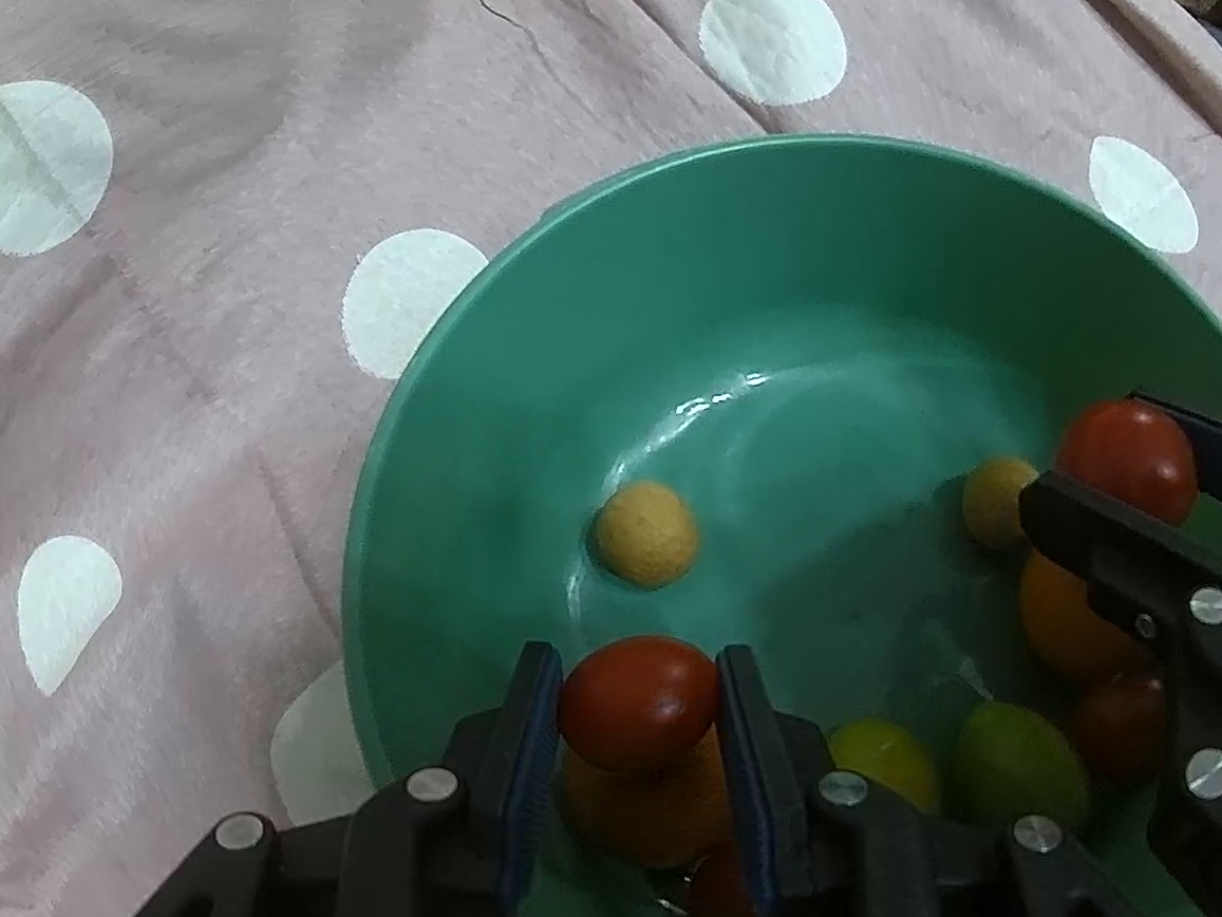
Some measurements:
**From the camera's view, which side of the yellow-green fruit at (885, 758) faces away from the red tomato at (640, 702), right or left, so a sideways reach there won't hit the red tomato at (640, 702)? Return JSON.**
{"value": "right"}

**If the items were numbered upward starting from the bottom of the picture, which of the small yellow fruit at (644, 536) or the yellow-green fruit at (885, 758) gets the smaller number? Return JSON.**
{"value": "the yellow-green fruit"}

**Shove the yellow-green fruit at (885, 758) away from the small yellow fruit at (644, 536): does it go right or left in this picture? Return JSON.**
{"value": "right"}

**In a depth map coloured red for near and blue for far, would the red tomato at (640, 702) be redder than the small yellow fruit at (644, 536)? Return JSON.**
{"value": "yes"}

